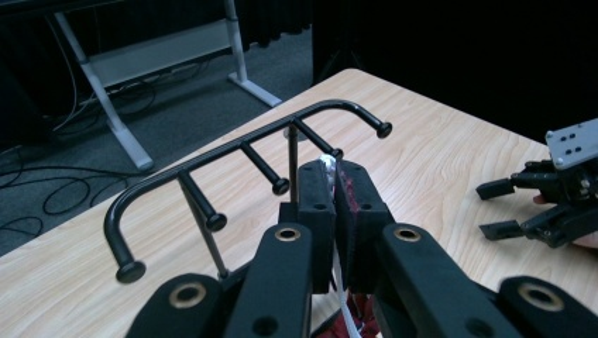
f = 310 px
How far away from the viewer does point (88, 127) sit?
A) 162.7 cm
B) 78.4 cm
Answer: A
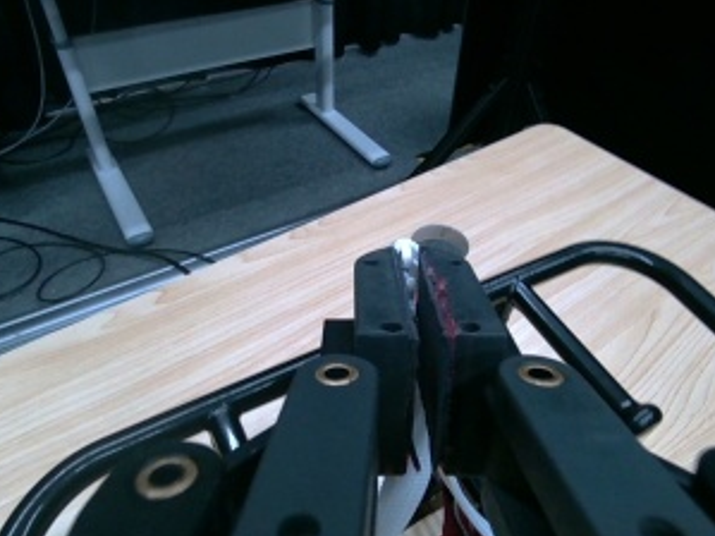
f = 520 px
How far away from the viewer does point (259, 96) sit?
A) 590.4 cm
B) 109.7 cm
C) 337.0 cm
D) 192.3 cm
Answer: D
